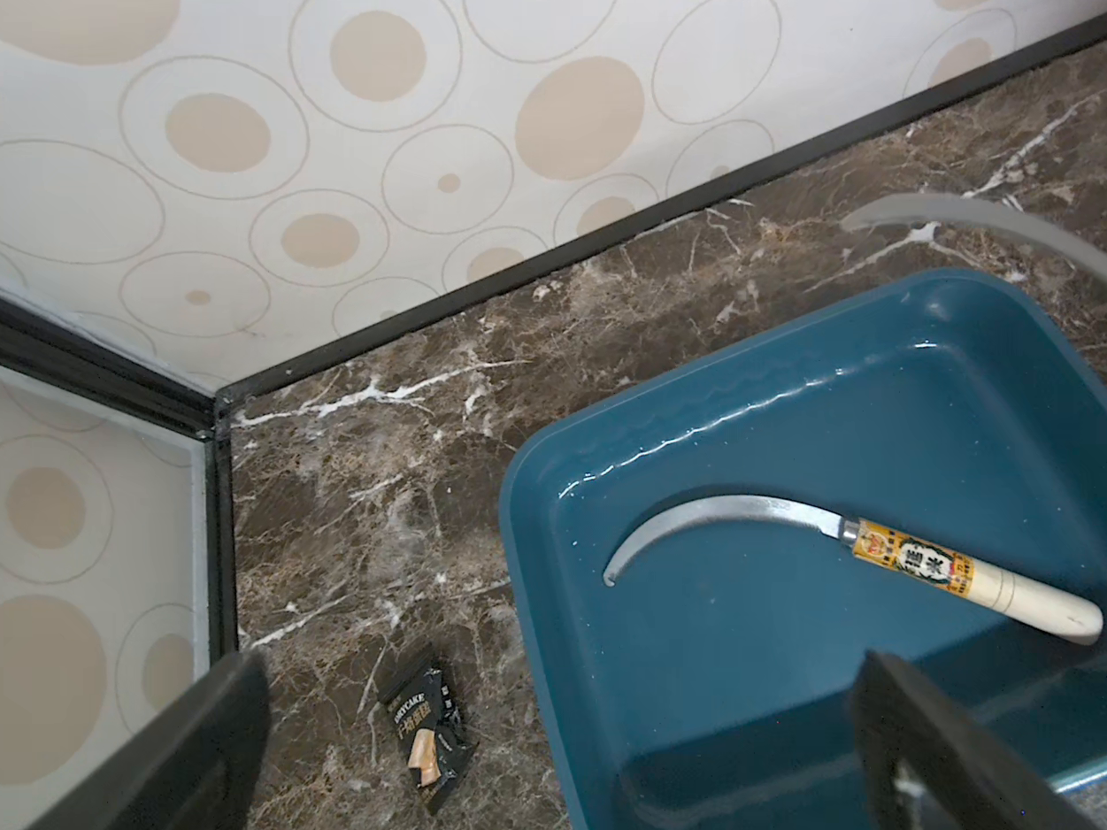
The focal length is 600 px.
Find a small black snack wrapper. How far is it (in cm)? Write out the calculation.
Position in the image: (437, 749)
Endpoints: (398, 743), (461, 717)
Apparent size = √((461 - 398)² + (743 - 717)²) = 68 px
Real size ≈ 4.3 cm
Distance = focal length · real size / apparent size = 600 · 4.3 / 68 = 37.9 cm
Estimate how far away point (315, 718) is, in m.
0.426
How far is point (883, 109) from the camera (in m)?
0.535
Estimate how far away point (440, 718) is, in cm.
38.8
